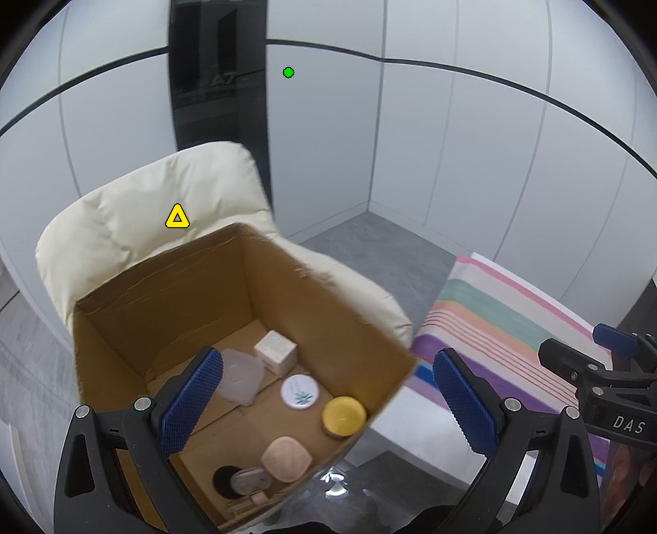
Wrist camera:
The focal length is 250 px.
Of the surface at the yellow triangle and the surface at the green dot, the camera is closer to the surface at the yellow triangle.
